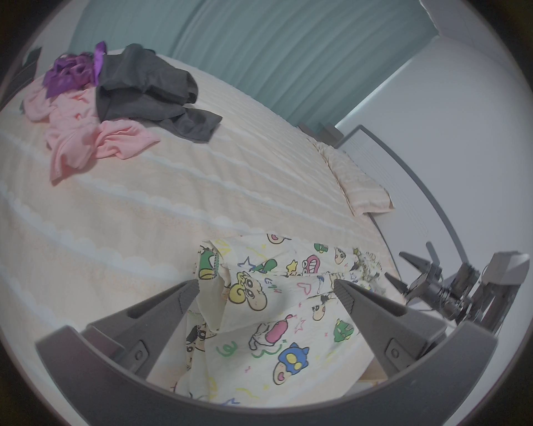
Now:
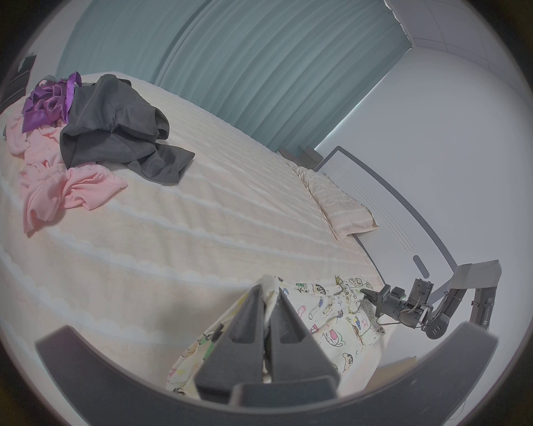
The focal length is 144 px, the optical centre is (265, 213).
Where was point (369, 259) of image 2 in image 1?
[382, 240]
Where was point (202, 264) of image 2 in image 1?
[234, 212]
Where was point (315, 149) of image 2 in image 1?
[335, 126]
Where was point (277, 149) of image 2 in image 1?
[297, 124]
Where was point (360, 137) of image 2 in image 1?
[383, 118]
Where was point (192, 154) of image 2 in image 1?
[220, 118]
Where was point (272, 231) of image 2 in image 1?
[295, 195]
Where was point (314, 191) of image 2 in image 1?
[334, 167]
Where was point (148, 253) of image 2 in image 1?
[183, 197]
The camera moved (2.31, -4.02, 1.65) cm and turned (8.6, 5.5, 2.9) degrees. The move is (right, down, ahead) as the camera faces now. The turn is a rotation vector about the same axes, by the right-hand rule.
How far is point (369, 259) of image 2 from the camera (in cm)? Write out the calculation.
In image 1: (382, 240)
Lens distortion: too large to triangulate
Depth ≈ 77.9 cm
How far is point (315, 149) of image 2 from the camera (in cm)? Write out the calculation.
In image 1: (335, 126)
Lens distortion: too large to triangulate
Depth ≈ 161.8 cm
